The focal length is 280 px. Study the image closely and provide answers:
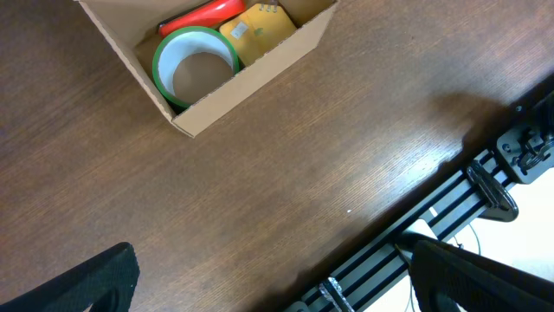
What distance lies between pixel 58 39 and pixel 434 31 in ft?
1.560

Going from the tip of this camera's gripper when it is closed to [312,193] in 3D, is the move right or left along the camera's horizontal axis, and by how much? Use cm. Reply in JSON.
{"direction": "right", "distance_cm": 4.4}

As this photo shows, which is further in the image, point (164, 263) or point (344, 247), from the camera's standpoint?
point (344, 247)

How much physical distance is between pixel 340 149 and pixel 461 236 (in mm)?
197

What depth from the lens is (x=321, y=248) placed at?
1.137ft

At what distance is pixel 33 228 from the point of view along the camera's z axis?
317 mm

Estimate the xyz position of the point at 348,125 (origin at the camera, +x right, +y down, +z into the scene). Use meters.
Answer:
(0.090, -0.040, 0.358)

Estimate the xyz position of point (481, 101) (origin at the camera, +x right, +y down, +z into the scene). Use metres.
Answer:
(0.277, -0.074, 0.378)

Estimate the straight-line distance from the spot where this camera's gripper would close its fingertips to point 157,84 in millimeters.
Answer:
251

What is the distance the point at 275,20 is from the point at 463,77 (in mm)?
263

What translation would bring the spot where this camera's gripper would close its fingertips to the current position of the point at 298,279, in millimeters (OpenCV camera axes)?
(26, 116, 246)

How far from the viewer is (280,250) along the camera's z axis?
34.2 centimetres

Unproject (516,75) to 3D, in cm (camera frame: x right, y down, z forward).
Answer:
(33.0, -11.2, 38.5)

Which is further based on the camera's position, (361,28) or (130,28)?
(361,28)

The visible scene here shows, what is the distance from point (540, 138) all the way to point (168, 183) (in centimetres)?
46.0

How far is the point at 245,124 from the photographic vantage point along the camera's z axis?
1.135 feet

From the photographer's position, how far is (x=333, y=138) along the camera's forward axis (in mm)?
356

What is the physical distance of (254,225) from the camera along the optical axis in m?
0.340

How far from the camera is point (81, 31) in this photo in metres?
0.334

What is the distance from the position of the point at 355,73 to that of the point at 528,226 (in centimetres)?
31.1

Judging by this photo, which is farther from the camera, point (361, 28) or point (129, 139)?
point (361, 28)

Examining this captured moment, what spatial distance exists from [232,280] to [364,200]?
0.621ft

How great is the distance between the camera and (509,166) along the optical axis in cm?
34.3

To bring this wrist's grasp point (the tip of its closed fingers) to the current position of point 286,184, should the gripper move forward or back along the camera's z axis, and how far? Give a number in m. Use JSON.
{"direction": "forward", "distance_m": 0.252}

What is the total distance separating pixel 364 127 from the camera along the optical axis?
1.181 feet
